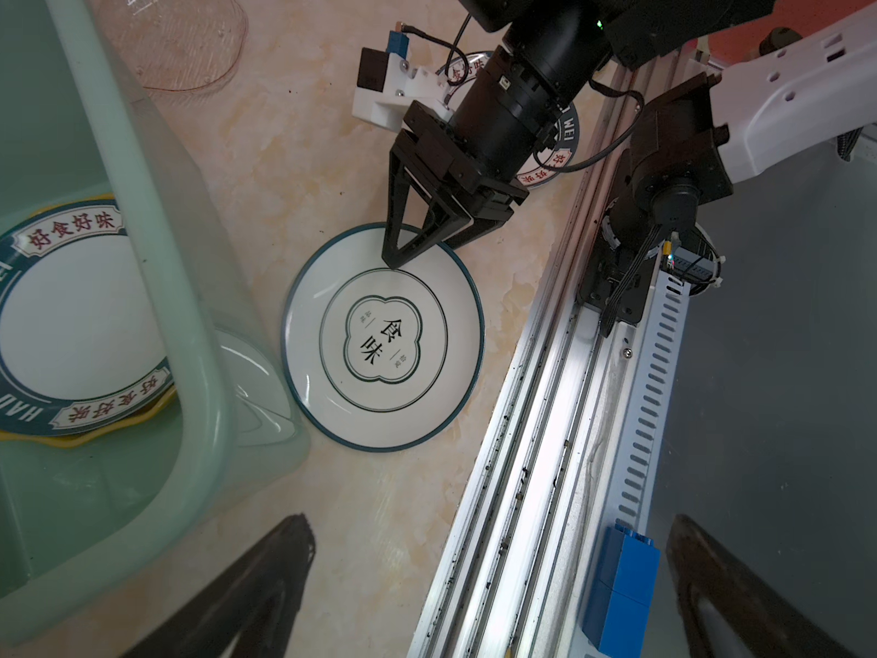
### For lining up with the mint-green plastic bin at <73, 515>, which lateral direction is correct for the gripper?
left

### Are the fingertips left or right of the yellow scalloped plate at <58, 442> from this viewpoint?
right

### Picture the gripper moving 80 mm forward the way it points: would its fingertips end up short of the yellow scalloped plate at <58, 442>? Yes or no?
yes

